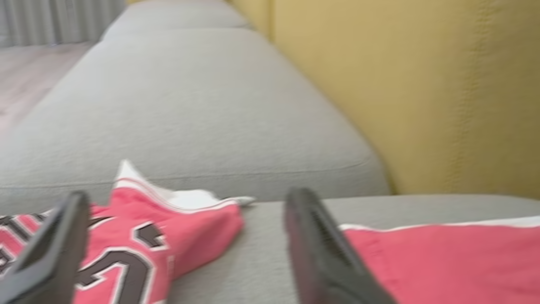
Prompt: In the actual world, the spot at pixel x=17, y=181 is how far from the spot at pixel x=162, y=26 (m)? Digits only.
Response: 1.163

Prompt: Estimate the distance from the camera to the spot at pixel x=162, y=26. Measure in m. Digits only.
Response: 1.627

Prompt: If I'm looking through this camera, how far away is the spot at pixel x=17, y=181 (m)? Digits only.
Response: 0.563

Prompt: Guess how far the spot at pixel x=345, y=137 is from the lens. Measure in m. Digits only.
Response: 0.688

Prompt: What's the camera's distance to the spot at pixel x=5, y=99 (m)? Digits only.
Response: 2.074

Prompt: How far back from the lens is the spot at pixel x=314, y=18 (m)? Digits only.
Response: 1.065

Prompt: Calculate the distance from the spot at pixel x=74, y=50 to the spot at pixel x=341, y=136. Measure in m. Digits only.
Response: 2.867

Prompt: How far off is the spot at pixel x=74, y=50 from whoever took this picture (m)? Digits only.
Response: 3.099

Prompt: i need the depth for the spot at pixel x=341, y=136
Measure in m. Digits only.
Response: 0.691

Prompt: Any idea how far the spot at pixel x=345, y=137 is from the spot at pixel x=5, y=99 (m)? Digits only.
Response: 1.930

